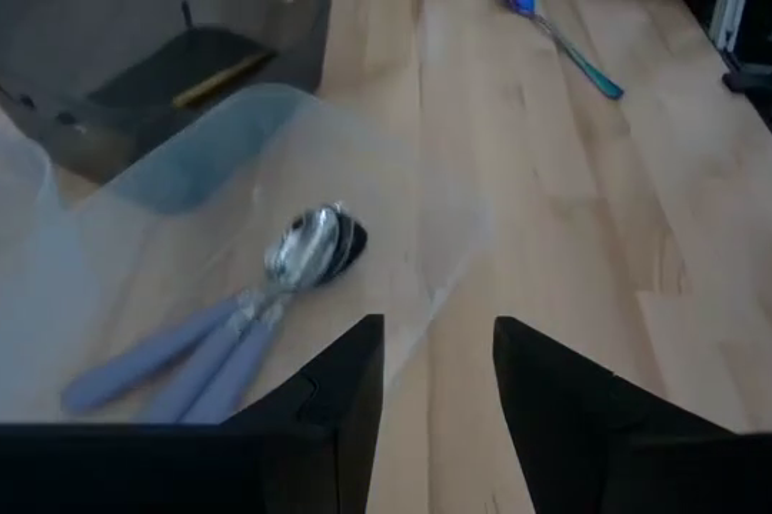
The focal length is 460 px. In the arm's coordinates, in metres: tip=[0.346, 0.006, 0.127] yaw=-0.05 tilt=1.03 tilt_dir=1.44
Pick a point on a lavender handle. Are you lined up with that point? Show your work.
Lavender handle: pixel (113, 377)
Where the gripper would land, going straight down: (390, 479)
Offset right in the image ~ -0.129 m
Offset up in the image ~ 0.036 m
Image right, in the arm's axes = (cos(yaw), sin(yaw)) = (cos(-0.05), sin(-0.05)) = (0.999, -0.050)
Image up, in the arm's axes = (-sin(yaw), cos(yaw)) = (0.050, 0.999)
Move = offset right * image right + offset up * image up = -0.129 * (0.999, -0.050) + 0.036 * (0.050, 0.999) = (-0.127, 0.042) m
Target = tip + move = (0.346, 0.006) + (-0.127, 0.042) = (0.219, 0.048) m
Distance to move = sqrt((-0.127)**2 + 0.042**2) = 0.134 m
Lined up (within 0.02 m)? 0.134 >= 0.02, so no
